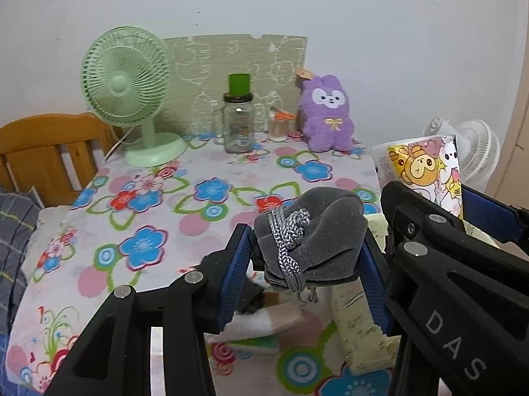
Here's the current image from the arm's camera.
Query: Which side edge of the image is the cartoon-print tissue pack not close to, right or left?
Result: left
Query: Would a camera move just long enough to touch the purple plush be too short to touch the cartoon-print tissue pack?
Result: no
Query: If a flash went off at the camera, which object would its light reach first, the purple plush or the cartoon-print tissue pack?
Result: the cartoon-print tissue pack
